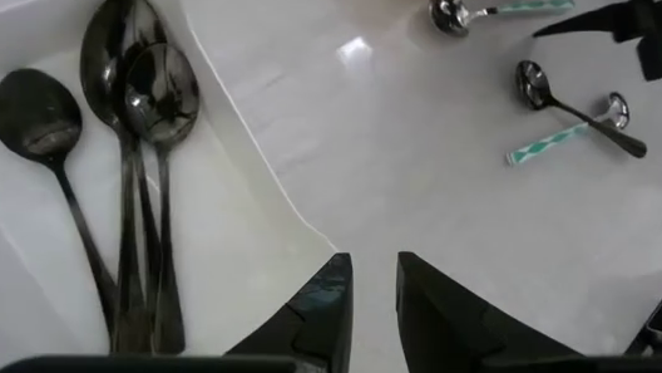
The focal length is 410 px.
1. If I'm looking through this camera, how far away is the point at (128,47)?
20.9 centimeters
2. Which has the lower depth value, the point at (543,87) or the point at (346,14)?
the point at (346,14)
3. What depth would a depth sensor at the camera report for the point at (391,148)?
30.6 centimeters
